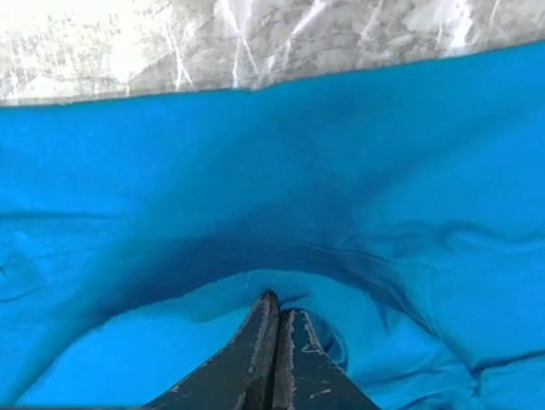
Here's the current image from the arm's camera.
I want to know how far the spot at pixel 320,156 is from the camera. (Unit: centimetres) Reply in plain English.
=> Roughly 22.5 cm.
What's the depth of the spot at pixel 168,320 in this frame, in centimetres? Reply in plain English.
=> 24.8 cm.
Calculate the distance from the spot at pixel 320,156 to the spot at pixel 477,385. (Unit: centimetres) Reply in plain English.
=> It's about 14.9 cm.
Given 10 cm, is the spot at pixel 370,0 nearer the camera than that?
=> no
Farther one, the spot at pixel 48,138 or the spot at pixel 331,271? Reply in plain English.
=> The spot at pixel 331,271 is further.
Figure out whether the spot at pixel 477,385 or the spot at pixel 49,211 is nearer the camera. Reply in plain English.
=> Going with the spot at pixel 49,211.
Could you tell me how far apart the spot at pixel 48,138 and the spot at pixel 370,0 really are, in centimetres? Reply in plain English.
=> 12.5 cm
